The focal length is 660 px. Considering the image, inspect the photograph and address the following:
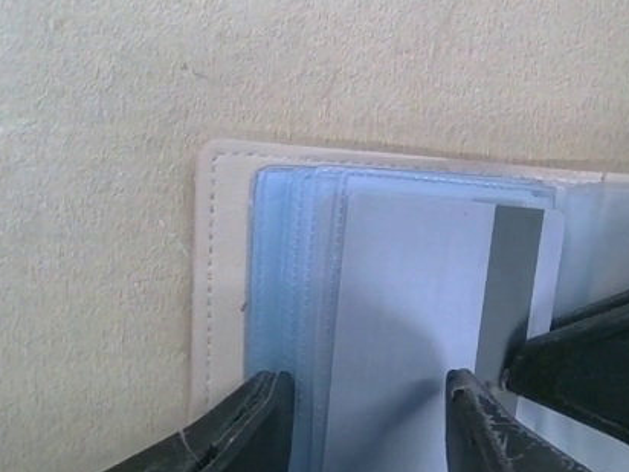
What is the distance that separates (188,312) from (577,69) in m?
0.117

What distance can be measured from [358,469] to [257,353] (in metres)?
0.039

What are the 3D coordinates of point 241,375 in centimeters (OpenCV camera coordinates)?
(-1.7, 3.3, 15.8)

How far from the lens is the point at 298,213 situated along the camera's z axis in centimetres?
15.4

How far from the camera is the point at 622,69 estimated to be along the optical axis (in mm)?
171

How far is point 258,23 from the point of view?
153 millimetres

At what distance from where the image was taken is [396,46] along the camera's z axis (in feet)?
0.523

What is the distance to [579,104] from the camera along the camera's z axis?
0.169 metres

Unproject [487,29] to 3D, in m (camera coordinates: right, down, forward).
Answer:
(0.044, -0.052, 0.163)

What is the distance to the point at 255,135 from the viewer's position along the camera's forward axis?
0.508 feet

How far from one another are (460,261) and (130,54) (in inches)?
3.42

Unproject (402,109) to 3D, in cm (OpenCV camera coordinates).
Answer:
(2.2, -3.1, 16.1)

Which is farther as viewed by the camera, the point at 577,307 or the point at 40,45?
the point at 577,307

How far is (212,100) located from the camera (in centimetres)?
15.3

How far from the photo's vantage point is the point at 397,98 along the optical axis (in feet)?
0.526

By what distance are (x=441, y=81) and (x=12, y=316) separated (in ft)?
0.366

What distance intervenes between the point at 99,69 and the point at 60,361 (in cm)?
6.4

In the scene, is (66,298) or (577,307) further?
(577,307)

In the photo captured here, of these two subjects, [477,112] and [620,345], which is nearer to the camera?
[620,345]

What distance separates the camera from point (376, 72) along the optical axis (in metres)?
0.159

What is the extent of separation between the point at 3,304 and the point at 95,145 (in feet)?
0.128
